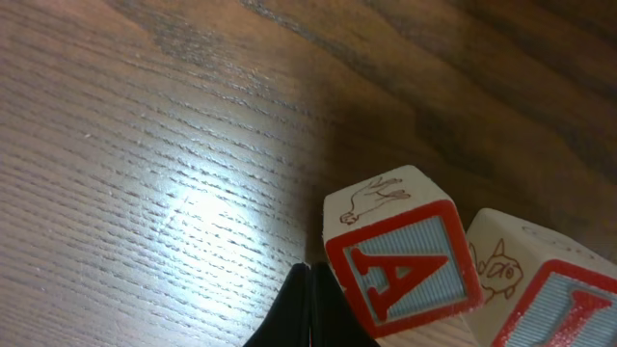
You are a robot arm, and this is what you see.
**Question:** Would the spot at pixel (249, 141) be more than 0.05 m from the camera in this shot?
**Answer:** Yes.

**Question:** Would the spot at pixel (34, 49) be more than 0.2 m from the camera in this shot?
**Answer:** No.

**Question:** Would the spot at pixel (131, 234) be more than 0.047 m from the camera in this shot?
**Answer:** Yes.

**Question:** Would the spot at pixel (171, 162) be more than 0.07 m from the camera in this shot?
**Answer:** Yes.

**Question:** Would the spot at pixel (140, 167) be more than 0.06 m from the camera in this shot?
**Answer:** Yes.

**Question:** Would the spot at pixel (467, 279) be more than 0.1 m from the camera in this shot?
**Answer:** No.

